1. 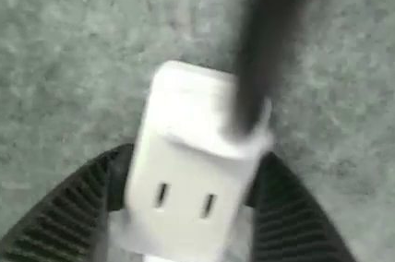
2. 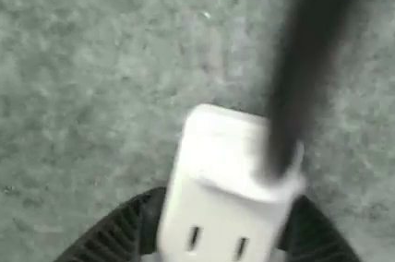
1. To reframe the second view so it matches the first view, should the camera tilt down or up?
down
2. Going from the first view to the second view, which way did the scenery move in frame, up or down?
down
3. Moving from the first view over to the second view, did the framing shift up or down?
up
